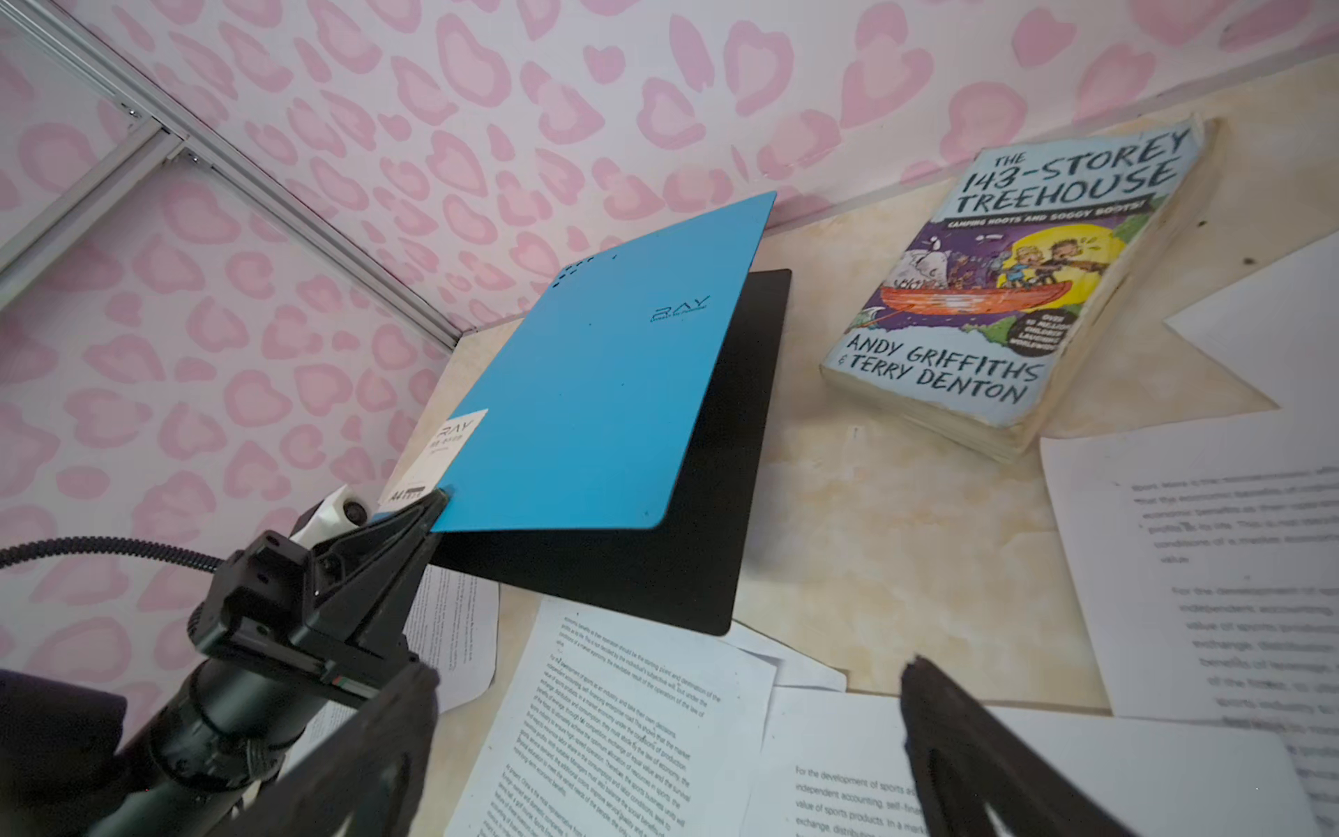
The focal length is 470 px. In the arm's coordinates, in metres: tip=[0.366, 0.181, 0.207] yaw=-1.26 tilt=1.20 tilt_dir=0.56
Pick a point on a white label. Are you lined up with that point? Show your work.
White label: pixel (446, 453)
Going straight down, the gripper lands at: (882, 755)
Error right in the image: about -0.208 m
Error up in the image: about 0.162 m
Image right, in the arm's axes = (cos(yaw), sin(yaw)) = (cos(-1.26), sin(-1.26)) = (0.306, -0.952)
Image up, in the arm's axes = (-sin(yaw), cos(yaw)) = (0.952, 0.306)
Move = error right * image right + error up * image up = -0.208 * (0.306, -0.952) + 0.162 * (0.952, 0.306) = (0.091, 0.248) m
Target = tip + move = (0.366, 0.181) + (0.091, 0.248) = (0.457, 0.429) m
Length of the move = sqrt(0.091^2 + 0.248^2) = 0.264 m
Lined up (within 0.02 m)? 0.264 >= 0.02, so no
